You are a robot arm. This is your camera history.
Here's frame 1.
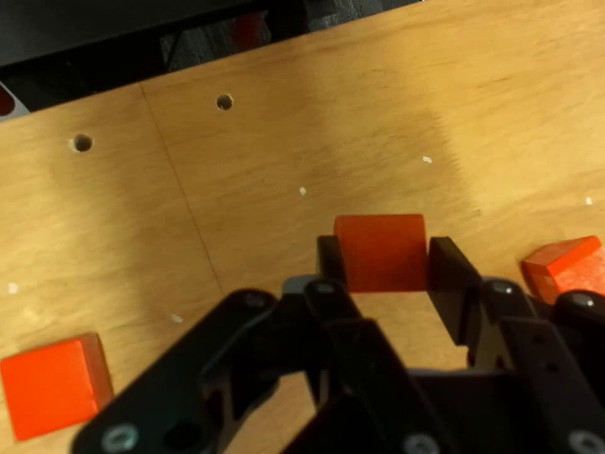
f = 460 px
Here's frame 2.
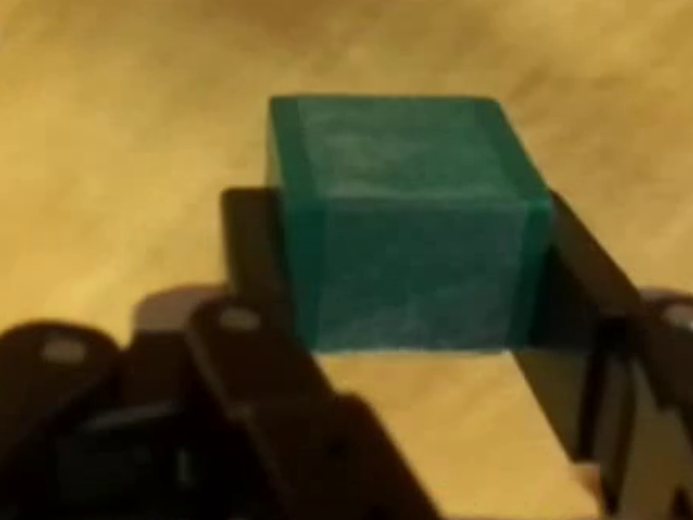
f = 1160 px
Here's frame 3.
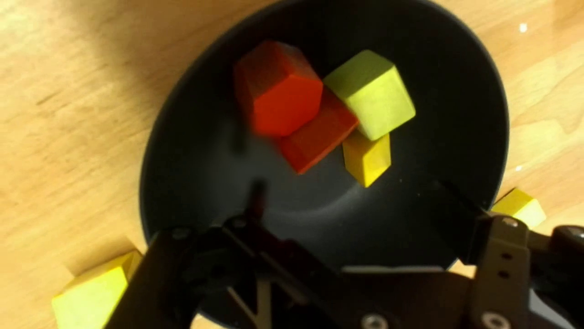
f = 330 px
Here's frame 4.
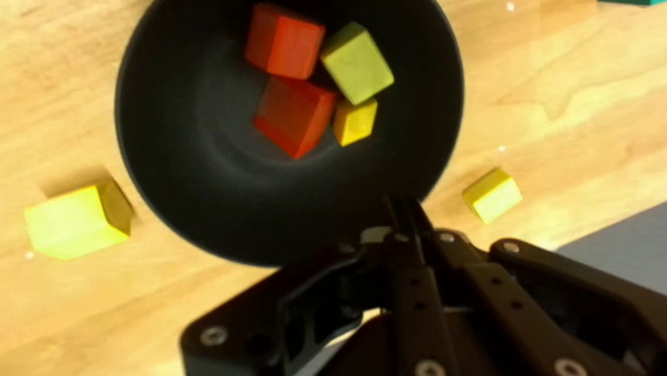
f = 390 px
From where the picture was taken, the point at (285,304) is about 9 cm away.
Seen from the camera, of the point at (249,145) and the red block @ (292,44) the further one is the point at (249,145).
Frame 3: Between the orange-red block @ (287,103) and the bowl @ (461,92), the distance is 8 cm.
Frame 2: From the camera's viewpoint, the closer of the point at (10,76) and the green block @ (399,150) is the green block @ (399,150).
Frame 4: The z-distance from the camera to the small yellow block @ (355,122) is 24 cm.
